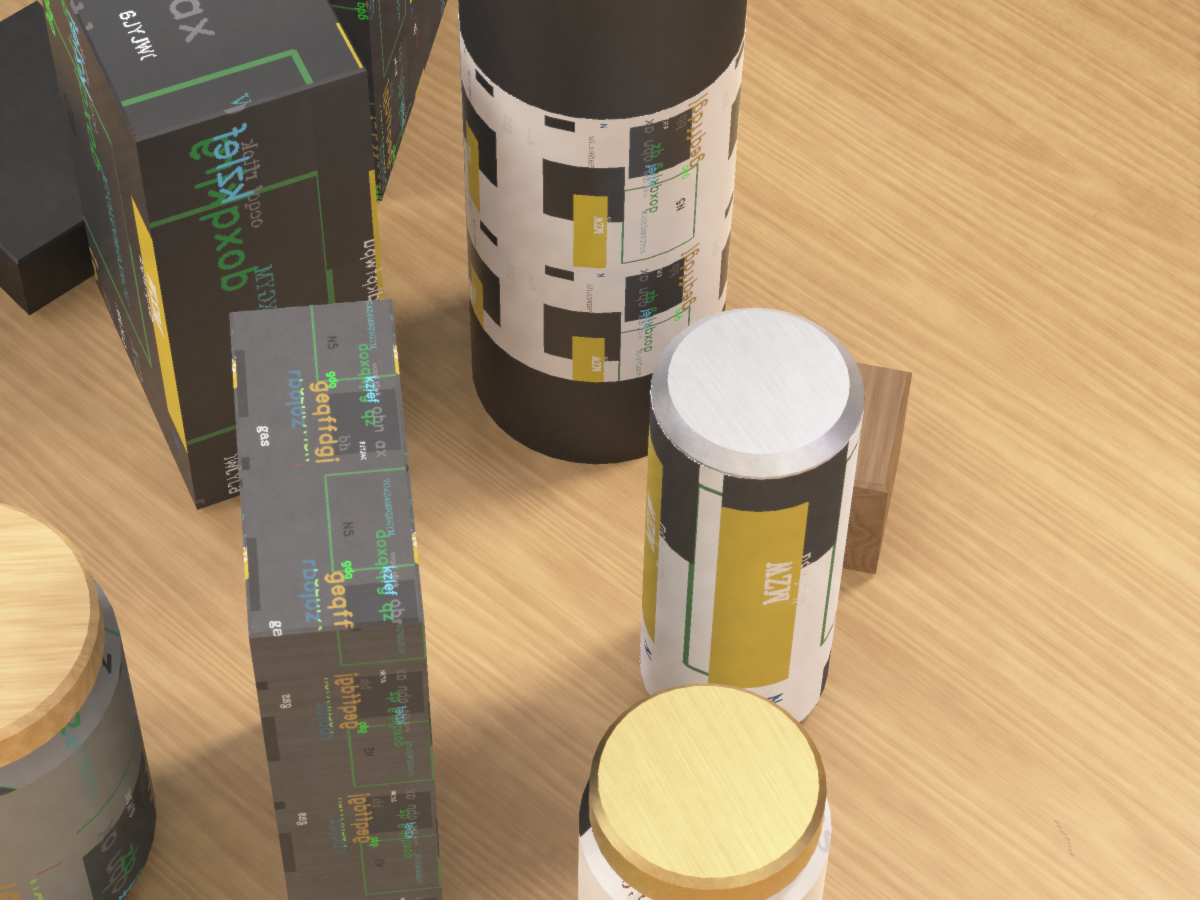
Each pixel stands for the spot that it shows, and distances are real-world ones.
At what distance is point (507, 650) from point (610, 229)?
0.422 ft

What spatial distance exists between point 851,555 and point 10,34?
321mm

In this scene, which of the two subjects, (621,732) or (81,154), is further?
(81,154)

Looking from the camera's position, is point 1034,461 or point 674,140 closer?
point 674,140

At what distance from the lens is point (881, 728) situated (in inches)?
33.11

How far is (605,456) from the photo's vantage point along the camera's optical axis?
891mm

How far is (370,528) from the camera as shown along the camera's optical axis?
0.663m

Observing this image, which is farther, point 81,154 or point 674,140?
point 81,154

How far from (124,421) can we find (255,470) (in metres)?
0.239

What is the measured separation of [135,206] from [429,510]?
0.142 metres

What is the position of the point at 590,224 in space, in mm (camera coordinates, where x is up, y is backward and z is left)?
(60, -806, 3)

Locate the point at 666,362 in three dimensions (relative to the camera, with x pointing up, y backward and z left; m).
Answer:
(0.022, -0.748, -0.017)

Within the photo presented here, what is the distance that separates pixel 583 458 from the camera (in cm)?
89.2

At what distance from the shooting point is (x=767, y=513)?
2.440 feet

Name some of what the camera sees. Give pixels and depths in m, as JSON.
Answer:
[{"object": "can", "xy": [748, 505], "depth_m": 0.741}]

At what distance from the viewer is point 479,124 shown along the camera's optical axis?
31.55 inches

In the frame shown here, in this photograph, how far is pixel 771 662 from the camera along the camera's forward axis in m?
0.801

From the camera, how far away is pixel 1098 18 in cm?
100.6
